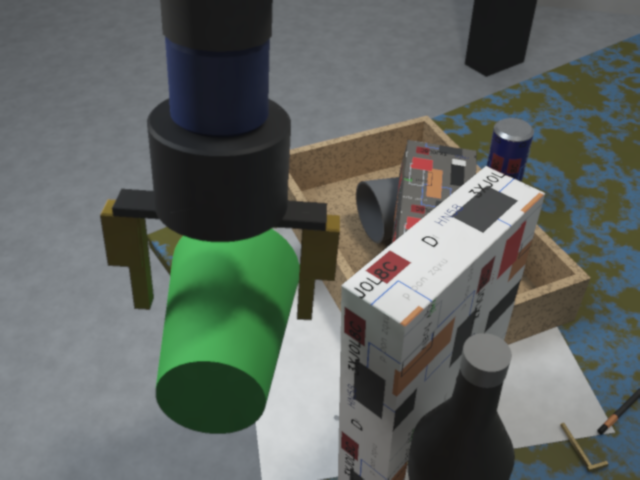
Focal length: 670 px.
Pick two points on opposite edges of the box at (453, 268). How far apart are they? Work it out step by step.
Physical span ~ 26.0 cm
Edge pixels: (339, 430), (516, 180)
Span in pixels = sqrt((516 - 339)**2 + (430 - 180)**2) = 306 px
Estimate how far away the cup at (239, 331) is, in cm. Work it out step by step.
Physical span ~ 7.0 cm
Edge pixels: (164, 321), (283, 337)
Span in pixels = sqrt((283 - 164)**2 + (337 - 321)**2) = 120 px
Depth = focal length * physical span / span in pixels = 670 * 7.0 / 120 = 39.1 cm
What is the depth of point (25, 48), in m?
3.182
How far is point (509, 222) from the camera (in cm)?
50.9
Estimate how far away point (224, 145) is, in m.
0.309
